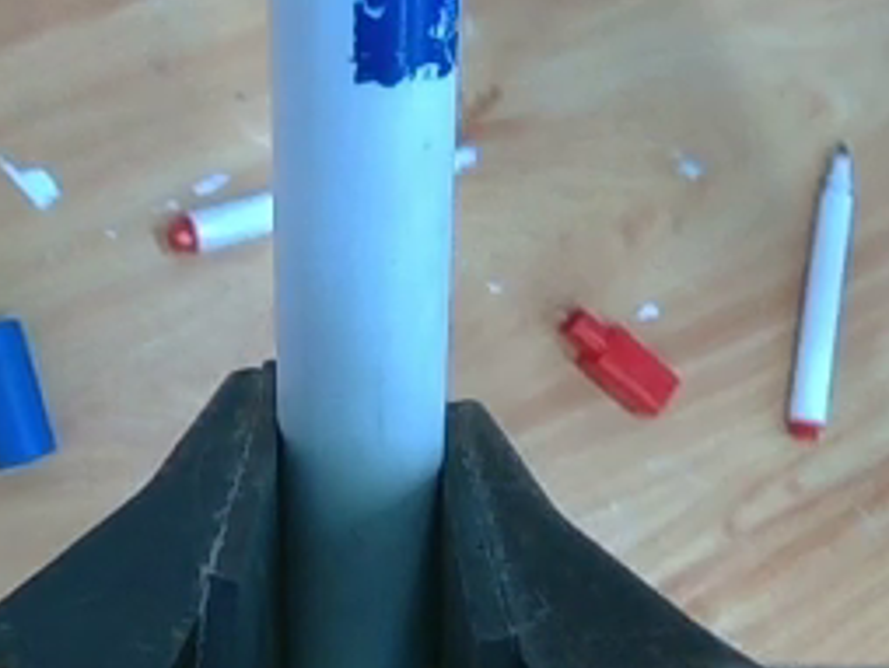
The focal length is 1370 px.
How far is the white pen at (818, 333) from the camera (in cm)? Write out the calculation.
Real size: about 8.6 cm
Edges: (804, 439), (846, 144)
Size in the image = sqrt((846 - 804)^2 + (439 - 144)^2) = 298 px
Distance from the camera = focal length * real size / size in the image = 1370 * 8.6 / 298 = 39.5 cm
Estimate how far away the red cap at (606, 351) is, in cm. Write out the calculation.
Real size: about 3.6 cm
Edges: (567, 317), (667, 405)
Size in the image = sqrt((667 - 567)^2 + (405 - 317)^2) = 133 px
Distance from the camera = focal length * real size / size in the image = 1370 * 3.6 / 133 = 37.1 cm
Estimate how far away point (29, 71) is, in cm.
31.6
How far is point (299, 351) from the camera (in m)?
0.11
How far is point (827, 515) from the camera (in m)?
0.39
